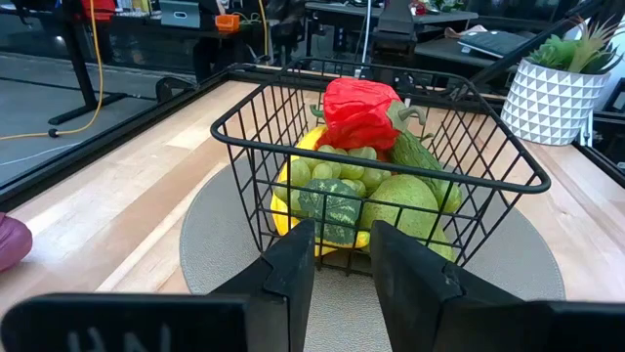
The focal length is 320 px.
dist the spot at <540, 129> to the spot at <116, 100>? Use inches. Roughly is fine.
127 in
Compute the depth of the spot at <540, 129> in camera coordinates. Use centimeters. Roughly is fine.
54 cm
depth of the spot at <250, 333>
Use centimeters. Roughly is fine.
4 cm
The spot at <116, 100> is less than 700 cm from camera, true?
Yes
